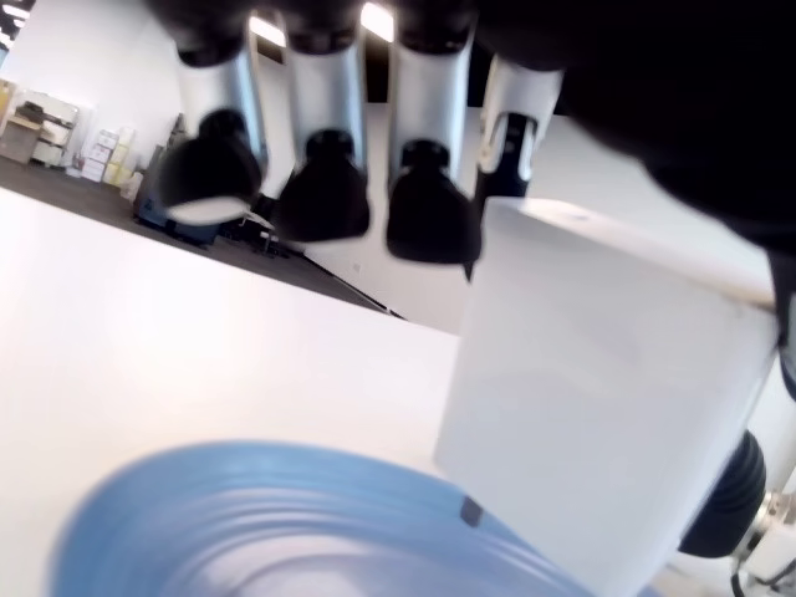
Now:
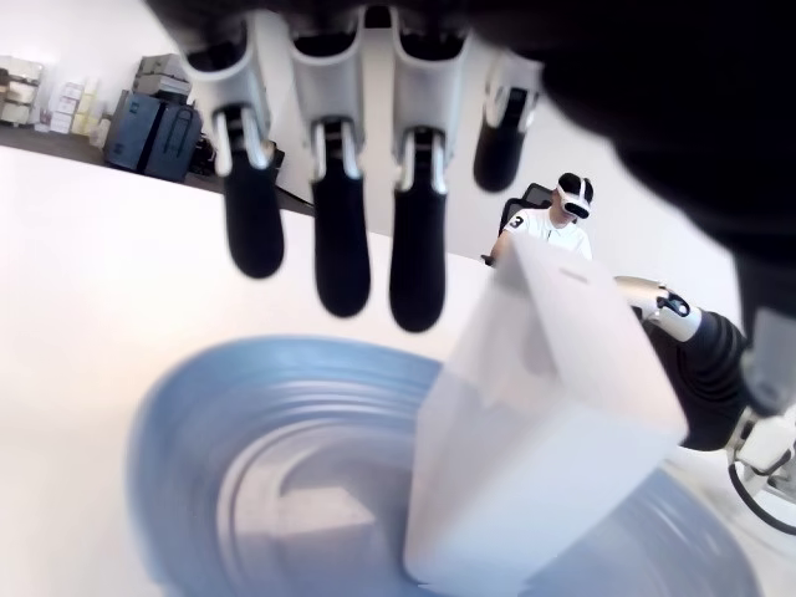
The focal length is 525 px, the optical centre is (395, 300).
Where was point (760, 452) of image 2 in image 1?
[765, 560]
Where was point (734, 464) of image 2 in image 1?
[737, 574]
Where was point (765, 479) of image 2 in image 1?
[768, 587]
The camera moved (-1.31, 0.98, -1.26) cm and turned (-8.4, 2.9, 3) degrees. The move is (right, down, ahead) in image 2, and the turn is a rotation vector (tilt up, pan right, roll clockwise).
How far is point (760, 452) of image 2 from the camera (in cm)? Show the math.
In image 1: (765, 560)
Lens distortion: too large to triangulate
Estimated depth: about 16.7 cm
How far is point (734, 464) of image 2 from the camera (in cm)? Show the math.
In image 1: (737, 574)
Lens distortion: too large to triangulate
Estimated depth: about 18.3 cm
